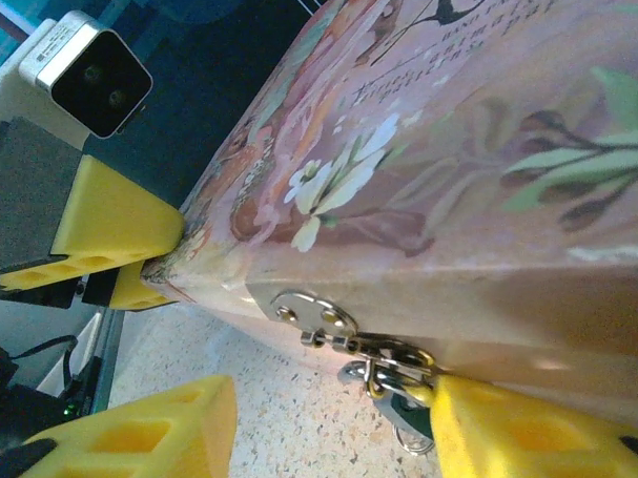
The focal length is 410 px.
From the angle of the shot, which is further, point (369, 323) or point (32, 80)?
point (32, 80)

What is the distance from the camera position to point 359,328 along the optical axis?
0.080m

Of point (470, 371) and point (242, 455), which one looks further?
point (242, 455)

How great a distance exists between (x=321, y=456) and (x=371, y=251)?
12.7 centimetres

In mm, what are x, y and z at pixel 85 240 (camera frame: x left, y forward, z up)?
(74, 131, 0)

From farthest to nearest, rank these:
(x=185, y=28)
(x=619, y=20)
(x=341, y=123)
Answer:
(x=185, y=28) → (x=341, y=123) → (x=619, y=20)

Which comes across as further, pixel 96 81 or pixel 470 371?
pixel 96 81

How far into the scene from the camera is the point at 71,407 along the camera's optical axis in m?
0.402

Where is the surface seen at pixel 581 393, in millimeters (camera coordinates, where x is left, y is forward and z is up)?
(-42, 64, -24)

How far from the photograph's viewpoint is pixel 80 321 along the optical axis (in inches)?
26.87

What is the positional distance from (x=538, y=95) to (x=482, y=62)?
1.8 centimetres

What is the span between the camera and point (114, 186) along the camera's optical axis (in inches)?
5.41

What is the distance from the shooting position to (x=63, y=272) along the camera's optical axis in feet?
0.479

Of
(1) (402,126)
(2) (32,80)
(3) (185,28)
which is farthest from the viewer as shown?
(3) (185,28)

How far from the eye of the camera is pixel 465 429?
0.071m

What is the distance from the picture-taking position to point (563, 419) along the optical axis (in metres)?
0.068

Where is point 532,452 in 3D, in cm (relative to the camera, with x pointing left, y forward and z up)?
(-3.2, 6.0, -3.2)

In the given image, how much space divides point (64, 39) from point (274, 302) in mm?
173

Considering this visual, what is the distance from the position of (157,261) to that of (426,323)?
12.3cm

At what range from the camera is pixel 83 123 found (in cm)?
19.6

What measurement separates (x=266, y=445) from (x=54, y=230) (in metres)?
0.125

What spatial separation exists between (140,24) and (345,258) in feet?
2.169

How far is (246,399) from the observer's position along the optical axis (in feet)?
0.711
